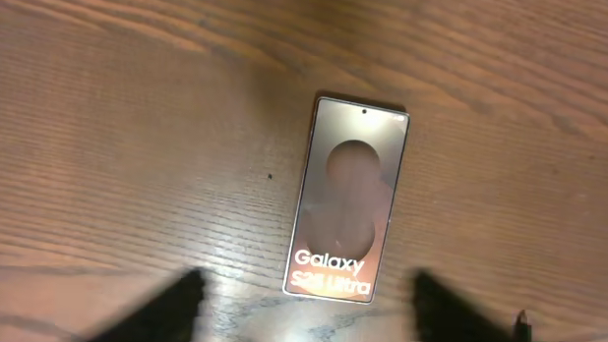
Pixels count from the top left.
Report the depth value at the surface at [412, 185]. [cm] Somewhere near 27 cm.
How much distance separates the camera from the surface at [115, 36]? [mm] 239 mm from the camera.
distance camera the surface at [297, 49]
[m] Estimated at 0.25 m.
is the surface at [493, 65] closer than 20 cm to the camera No
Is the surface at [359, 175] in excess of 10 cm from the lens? Yes
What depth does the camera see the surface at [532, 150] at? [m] Approximately 0.28 m.
